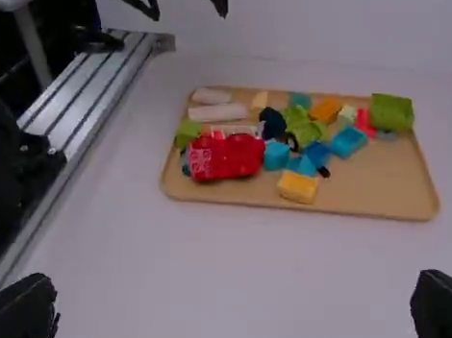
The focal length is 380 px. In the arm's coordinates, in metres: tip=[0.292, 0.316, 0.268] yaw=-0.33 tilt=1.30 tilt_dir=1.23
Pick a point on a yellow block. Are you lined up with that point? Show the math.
Yellow block: at (298, 186)
Spot straight below the gripper: below the picture
Gap right in the picture ≈ 0.092 m
Gap up in the picture ≈ 0.297 m
Picture right, in the arm's axes = (cos(yaw), sin(yaw)) = (cos(-0.33), sin(-0.33)) = (0.946, -0.324)
Picture up, in the arm's axes = (-sin(yaw), cos(yaw)) = (0.324, 0.946)
Move = gap right × picture right + gap up × picture up = 0.092 × (0.946, -0.324) + 0.297 × (0.324, 0.946) = (0.183, 0.251) m
Goal = tip + move = (0.292, 0.316) + (0.183, 0.251) = (0.475, 0.567) m
Length of the move = √(0.183² + 0.251²) = 0.311 m
Lined up (within 0.02 m)? 0.311 ≥ 0.02, so no
